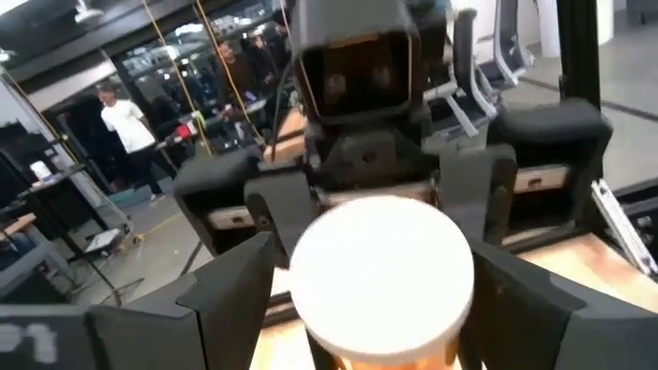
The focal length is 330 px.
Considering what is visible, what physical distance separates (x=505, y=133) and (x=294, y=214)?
0.09 metres

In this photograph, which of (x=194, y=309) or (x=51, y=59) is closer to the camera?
(x=194, y=309)

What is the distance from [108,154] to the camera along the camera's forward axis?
4.49m

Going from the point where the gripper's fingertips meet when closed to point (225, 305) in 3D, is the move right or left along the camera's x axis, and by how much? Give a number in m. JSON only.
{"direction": "left", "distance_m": 0.032}

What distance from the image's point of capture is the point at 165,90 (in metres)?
4.48

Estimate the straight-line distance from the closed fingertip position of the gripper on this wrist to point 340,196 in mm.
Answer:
48

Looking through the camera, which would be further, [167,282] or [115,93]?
[115,93]

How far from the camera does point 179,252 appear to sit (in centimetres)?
318.4

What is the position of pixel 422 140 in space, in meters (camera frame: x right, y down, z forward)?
(0.041, -0.022, 0.150)

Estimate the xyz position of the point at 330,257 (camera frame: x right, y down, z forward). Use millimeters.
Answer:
(0, 18, 88)

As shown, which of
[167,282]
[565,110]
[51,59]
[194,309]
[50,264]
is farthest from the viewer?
[51,59]

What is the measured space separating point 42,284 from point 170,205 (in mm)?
1987

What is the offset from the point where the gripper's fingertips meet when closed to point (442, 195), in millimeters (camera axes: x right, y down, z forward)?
(33, -16, 18)

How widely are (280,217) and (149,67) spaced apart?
514.8 cm

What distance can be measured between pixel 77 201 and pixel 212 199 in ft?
16.26

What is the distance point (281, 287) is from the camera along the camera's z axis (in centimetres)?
76.5

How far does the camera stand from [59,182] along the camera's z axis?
12.146 feet

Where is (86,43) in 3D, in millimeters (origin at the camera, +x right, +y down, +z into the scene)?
(-3147, -1858, 4237)

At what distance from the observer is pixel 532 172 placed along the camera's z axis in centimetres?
14.4

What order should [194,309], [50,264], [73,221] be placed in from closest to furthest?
[194,309] < [50,264] < [73,221]

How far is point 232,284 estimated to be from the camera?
0.07 metres

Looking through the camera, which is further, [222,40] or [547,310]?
[222,40]

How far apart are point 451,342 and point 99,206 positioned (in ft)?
17.25

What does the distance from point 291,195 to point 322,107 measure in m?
0.04

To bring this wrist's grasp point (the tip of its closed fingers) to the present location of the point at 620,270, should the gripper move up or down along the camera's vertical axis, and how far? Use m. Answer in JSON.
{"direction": "down", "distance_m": 0.110}

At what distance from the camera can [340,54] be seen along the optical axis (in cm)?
12.1

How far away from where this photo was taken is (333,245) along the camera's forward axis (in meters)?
0.09
